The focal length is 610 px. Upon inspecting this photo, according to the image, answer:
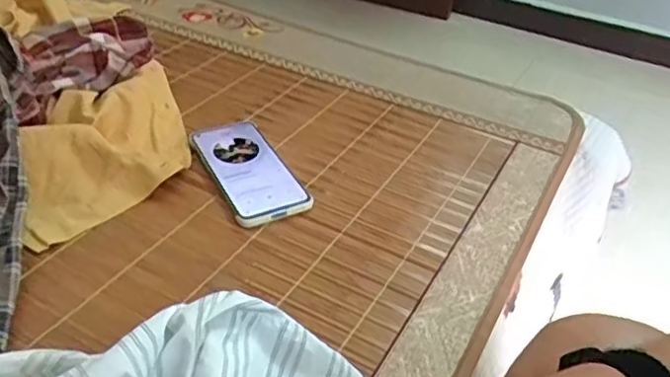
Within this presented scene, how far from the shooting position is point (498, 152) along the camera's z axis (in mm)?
676

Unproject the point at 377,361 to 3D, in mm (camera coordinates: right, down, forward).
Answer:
(31, 126, 440)

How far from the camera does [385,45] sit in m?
2.530

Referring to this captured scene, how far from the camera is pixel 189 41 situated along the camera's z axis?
849mm

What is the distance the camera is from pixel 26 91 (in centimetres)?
61.5

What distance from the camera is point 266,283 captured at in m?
0.497

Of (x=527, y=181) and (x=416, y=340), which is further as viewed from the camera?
(x=527, y=181)

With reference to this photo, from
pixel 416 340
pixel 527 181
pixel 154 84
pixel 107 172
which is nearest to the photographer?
pixel 416 340

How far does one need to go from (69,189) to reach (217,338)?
0.927ft

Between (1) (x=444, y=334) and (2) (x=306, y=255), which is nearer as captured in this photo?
(1) (x=444, y=334)

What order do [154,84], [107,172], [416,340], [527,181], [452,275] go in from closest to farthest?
[416,340] < [452,275] < [107,172] < [527,181] < [154,84]

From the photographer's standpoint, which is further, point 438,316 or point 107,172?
point 107,172

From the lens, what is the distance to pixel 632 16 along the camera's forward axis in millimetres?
2029

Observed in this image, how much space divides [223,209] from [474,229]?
234mm

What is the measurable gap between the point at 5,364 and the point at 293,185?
295 mm

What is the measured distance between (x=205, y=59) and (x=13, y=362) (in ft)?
1.740

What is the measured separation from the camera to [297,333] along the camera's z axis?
0.387 meters

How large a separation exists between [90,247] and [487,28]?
203.8 centimetres

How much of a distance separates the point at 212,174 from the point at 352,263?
173 mm

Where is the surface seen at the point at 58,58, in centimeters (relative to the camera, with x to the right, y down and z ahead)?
(-29.7, -14.0, 65.4)

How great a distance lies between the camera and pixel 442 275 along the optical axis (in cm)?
51.8

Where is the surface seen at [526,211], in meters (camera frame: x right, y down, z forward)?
(0.187, 0.023, 0.593)

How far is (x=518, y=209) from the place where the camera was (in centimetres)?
59.6
